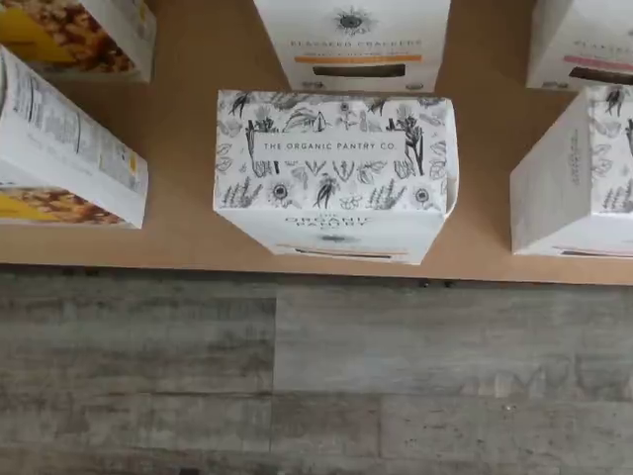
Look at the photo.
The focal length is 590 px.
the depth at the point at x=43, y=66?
about 48.7 centimetres
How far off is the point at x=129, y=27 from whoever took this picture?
about 46.3 centimetres
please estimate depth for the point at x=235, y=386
about 53.9 centimetres
